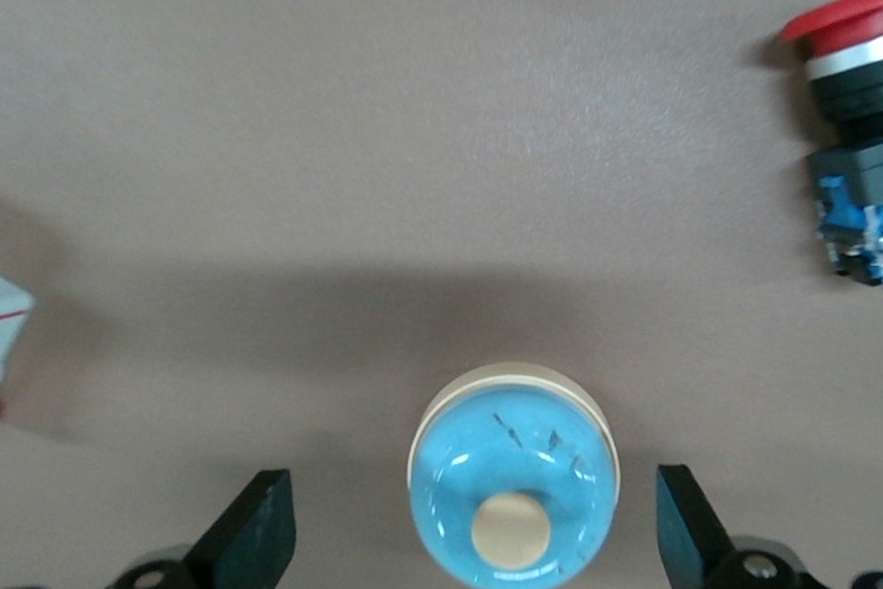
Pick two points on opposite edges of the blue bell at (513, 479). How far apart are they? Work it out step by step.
Physical span ≈ 5.8 cm
Edge pixels: (408, 479), (618, 479)
Apparent span = 618 − 408 = 210 px
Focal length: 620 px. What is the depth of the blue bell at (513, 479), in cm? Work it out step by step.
Depth = focal length × physical span / apparent span = 620 × 5.8 / 210 = 17.1 cm
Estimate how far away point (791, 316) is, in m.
0.19
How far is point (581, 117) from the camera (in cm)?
18.6
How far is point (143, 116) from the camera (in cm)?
18.6
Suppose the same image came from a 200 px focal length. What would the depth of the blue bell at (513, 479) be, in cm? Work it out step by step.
Depth = focal length × physical span / apparent span = 200 × 5.8 / 210 = 5.5 cm
